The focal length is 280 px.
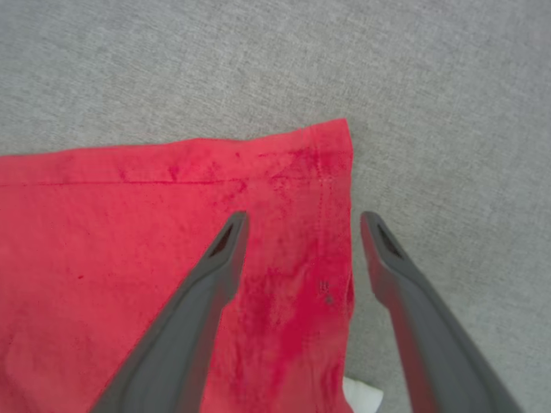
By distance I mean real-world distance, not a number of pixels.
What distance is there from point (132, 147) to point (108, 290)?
0.235 ft

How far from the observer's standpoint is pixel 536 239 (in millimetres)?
149

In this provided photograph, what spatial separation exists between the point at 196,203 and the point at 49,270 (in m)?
0.079

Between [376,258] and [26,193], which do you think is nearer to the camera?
[376,258]

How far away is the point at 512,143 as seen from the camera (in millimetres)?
143

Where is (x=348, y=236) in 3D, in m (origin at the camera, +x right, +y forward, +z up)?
(0.037, 0.141, -0.015)

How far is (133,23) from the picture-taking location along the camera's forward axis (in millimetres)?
136

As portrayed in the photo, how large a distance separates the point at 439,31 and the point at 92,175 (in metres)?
0.191

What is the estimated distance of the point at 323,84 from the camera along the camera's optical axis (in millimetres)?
138

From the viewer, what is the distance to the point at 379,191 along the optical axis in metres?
0.143

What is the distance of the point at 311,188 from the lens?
0.137 metres

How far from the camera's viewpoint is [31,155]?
0.142 meters

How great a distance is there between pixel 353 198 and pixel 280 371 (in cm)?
9.8

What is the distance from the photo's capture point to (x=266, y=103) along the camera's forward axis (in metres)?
0.139

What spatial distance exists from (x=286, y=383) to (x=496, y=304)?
5.12 inches

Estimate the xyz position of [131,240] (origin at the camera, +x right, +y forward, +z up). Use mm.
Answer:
(-70, 143, -16)

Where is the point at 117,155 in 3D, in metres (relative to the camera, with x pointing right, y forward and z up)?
(-0.077, 0.142, 0.025)

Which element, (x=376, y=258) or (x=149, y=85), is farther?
(x=149, y=85)

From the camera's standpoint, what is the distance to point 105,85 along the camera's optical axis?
0.454ft

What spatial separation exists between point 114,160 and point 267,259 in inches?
3.50
